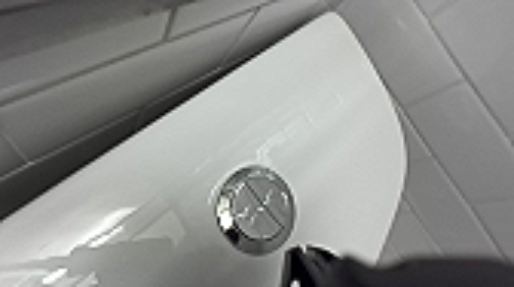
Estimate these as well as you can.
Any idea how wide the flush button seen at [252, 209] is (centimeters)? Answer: ~5.9 cm.
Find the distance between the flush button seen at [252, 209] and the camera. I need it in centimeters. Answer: ~19.8 cm.
